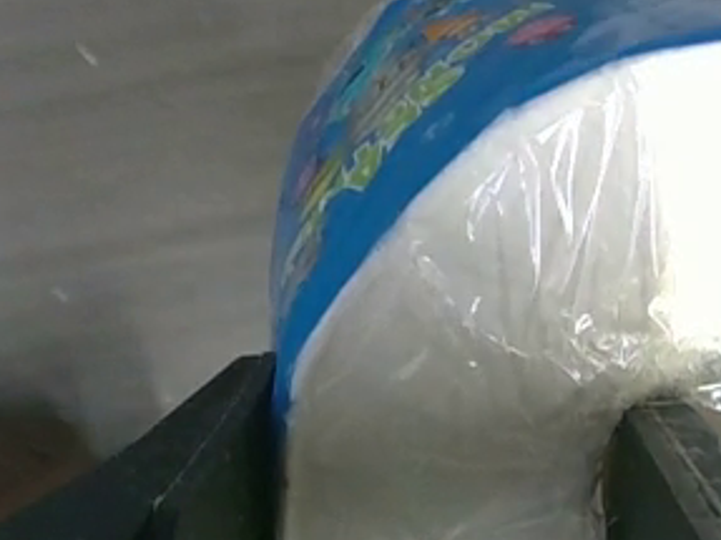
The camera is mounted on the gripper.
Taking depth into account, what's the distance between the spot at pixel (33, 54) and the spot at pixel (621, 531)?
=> around 26.7 centimetres
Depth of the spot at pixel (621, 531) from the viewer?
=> around 12.3 centimetres
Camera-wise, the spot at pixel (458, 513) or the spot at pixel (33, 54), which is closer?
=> the spot at pixel (458, 513)
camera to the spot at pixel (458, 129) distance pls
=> around 12.2 centimetres
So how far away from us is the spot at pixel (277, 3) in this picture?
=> around 33.9 centimetres
